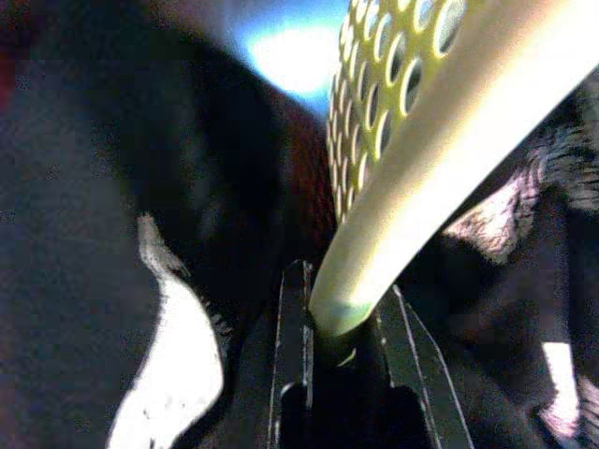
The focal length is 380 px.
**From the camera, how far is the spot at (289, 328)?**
Depth: 6.7 centimeters.

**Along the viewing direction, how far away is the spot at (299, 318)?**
It's about 6.9 centimeters away.

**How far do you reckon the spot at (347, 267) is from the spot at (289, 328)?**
approx 1.5 centimeters

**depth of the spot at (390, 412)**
The spot at (390, 412) sits about 6.5 centimeters away.

